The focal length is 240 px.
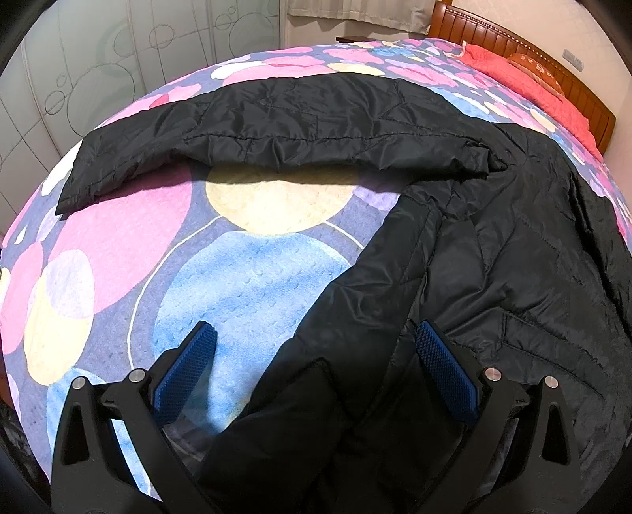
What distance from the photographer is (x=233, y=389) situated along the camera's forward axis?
0.300 ft

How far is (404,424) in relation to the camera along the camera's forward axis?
0.260ft

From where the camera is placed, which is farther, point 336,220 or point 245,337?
point 336,220

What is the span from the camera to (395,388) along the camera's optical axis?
0.091m

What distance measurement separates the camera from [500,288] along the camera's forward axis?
89 millimetres

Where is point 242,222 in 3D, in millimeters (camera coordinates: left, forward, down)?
(43, 135, -20)

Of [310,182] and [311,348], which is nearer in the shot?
[311,348]

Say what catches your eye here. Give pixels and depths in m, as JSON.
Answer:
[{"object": "black quilted jacket", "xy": [493, 277], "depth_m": 0.092}]

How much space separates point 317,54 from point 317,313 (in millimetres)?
519

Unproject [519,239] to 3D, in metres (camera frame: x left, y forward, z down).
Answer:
(-0.119, 0.106, -0.010)

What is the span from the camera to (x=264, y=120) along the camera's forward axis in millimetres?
156

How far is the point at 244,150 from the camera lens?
139 mm

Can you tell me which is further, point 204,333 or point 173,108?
point 173,108

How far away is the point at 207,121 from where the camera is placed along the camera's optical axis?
0.157 metres

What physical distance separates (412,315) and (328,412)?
0.057 m

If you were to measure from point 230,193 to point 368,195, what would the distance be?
0.089 metres

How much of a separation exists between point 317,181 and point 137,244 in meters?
0.125

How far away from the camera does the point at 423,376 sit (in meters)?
0.091
